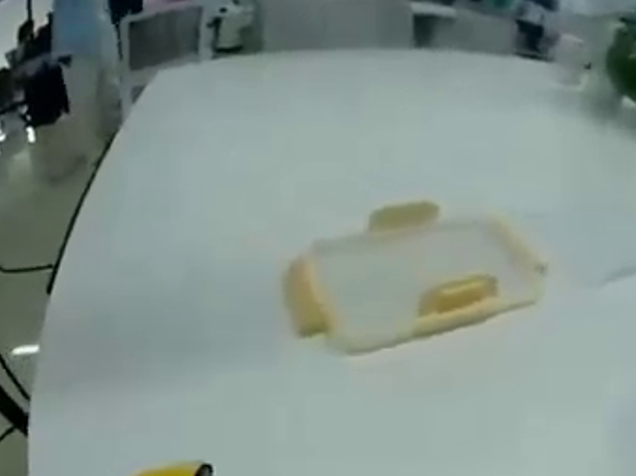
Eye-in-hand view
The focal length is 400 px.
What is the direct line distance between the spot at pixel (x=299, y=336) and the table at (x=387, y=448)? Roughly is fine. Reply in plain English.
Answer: That's roughly 4 inches.
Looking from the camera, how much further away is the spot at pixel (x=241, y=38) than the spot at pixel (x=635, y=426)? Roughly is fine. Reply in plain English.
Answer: About 102 inches.
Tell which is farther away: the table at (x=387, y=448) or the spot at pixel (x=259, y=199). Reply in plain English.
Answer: The spot at pixel (x=259, y=199), it's more distant.
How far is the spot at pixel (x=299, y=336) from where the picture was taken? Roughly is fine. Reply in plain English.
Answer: Somewhere near 10 inches.
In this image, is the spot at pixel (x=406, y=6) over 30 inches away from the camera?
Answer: yes
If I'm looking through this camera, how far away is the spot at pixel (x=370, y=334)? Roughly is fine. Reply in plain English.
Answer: Its depth is about 10 inches.
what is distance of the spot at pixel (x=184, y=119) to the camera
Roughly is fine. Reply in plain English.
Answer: 25 inches or so.
